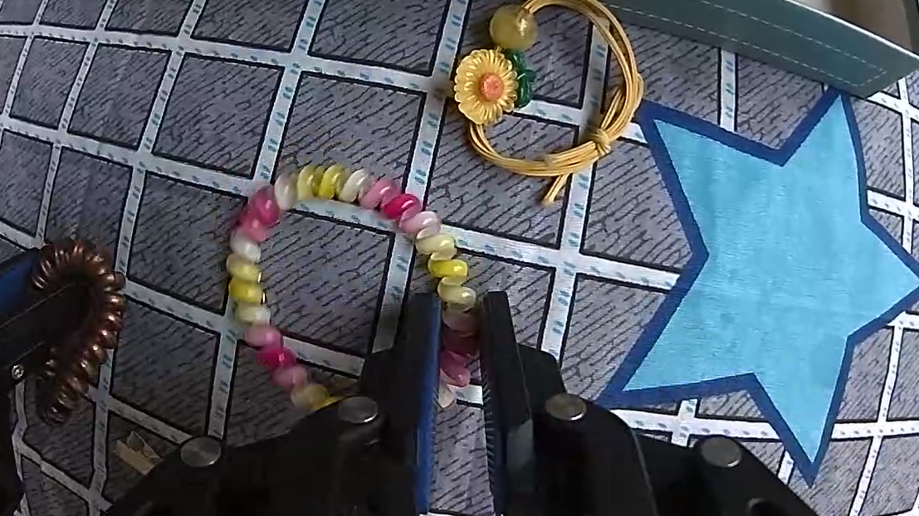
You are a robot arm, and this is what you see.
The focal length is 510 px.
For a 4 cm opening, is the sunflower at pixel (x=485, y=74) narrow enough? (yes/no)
yes
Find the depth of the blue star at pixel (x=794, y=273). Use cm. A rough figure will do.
Looks like 13 cm.
